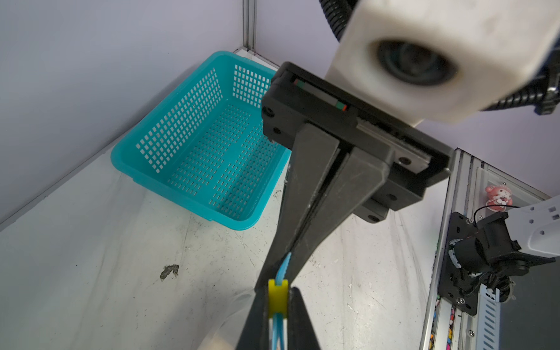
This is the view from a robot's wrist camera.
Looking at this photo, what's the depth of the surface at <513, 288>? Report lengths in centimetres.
About 44.7cm
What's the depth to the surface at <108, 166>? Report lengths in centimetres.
About 44.9cm
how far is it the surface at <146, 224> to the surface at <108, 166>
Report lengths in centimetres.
About 15.3cm
